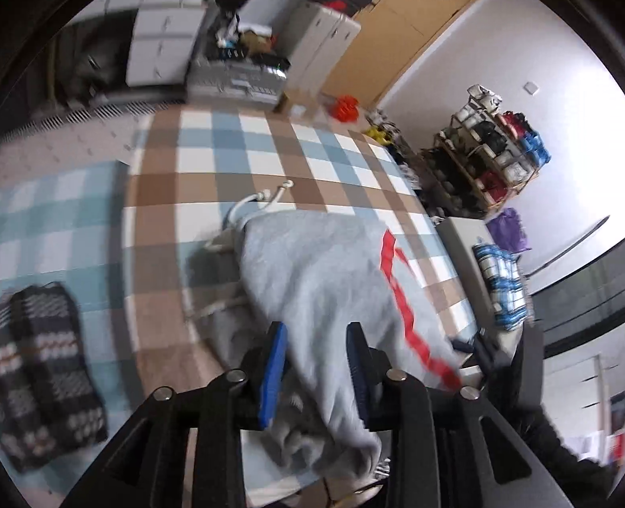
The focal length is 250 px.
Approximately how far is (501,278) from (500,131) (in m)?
1.13

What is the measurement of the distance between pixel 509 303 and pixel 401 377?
76.8 cm

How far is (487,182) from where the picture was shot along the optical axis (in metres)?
1.25

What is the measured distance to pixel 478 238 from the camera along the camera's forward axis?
694 mm

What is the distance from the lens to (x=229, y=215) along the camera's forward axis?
359mm

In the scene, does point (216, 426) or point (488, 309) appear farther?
point (488, 309)

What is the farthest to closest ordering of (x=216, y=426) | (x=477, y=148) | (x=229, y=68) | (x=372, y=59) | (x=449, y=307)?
(x=372, y=59), (x=477, y=148), (x=229, y=68), (x=449, y=307), (x=216, y=426)

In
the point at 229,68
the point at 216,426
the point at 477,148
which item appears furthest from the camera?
the point at 477,148

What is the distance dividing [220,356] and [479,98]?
188.8cm

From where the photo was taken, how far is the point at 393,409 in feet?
0.23

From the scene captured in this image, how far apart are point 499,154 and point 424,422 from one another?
5.522 ft

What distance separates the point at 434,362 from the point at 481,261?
1.790 ft

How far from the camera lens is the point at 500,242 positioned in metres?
1.29

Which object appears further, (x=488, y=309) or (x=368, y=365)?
(x=488, y=309)

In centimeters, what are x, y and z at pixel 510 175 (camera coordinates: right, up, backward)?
(121.4, 50.4, -109.5)

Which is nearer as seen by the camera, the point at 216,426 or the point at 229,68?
the point at 216,426

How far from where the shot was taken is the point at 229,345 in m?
0.26

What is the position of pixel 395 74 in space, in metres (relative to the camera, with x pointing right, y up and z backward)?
(0.760, 1.698, -1.764)

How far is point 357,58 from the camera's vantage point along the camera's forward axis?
1.56 meters

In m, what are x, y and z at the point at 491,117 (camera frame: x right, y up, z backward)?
(1.130, 0.897, -1.085)

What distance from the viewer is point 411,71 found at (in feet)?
5.43

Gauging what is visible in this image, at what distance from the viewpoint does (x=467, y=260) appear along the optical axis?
59.8cm

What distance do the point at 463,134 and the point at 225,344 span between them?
5.840ft
